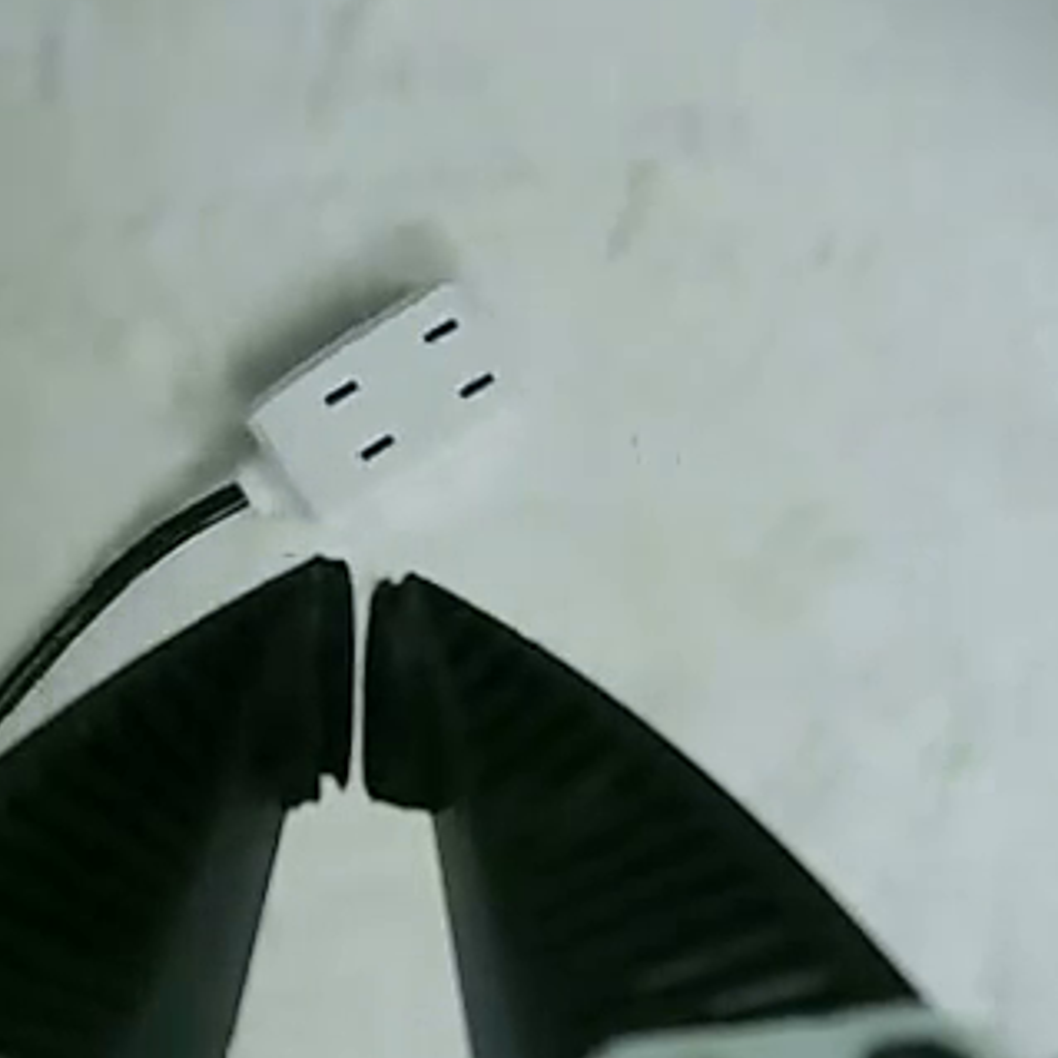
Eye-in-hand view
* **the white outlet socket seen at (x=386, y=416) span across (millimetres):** 27
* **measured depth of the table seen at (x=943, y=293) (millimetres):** 293
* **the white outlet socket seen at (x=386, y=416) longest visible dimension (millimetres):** 48
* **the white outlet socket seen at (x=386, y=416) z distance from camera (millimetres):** 284
